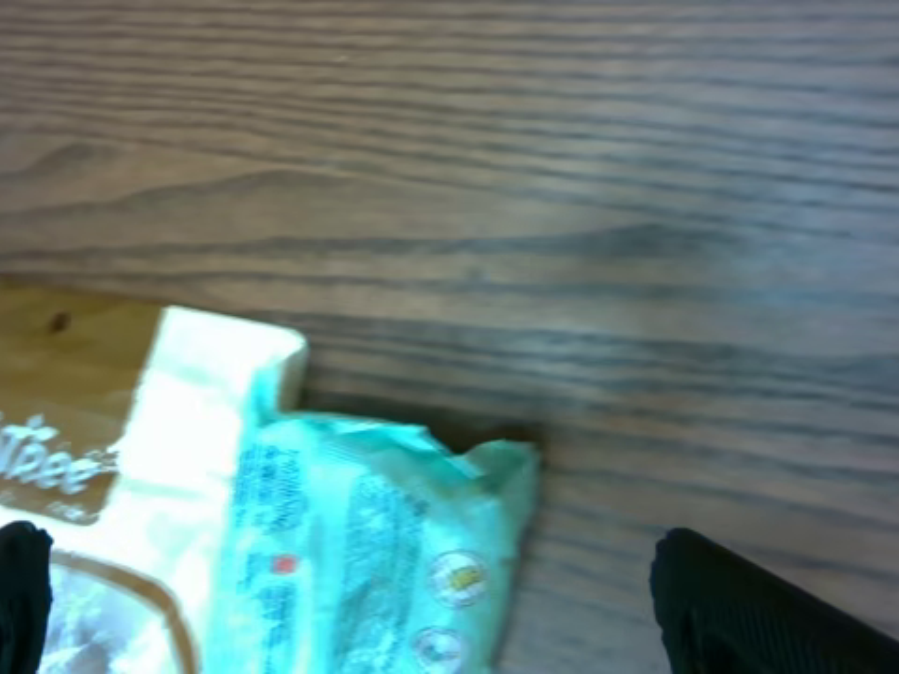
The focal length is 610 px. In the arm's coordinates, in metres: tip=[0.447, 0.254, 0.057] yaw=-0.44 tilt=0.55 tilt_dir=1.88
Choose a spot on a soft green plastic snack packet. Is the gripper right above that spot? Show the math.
Soft green plastic snack packet: at (377, 523)
Where the gripper would land: (427, 498)
Offset right in the picture ~ -0.012 m
Offset up in the picture ~ -0.008 m
Picture right, in the arm's axes = (cos(yaw), sin(yaw)) = (cos(-0.44), sin(-0.44)) = (0.905, -0.426)
Picture up, in the arm's axes = (-sin(yaw), cos(yaw)) = (0.426, 0.905)
Move = offset right * picture right + offset up * picture up = -0.012 * (0.905, -0.426) + (-0.008) * (0.426, 0.905) = (-0.014, -0.002) m
Target = tip + move = (0.447, 0.254) + (-0.014, -0.002) = (0.433, 0.252) m
Length of the move = sqrt((-0.014)**2 + (-0.002)**2) = 0.014 m
Lined up (within 0.02 m)? 0.014 < 0.02, so yes
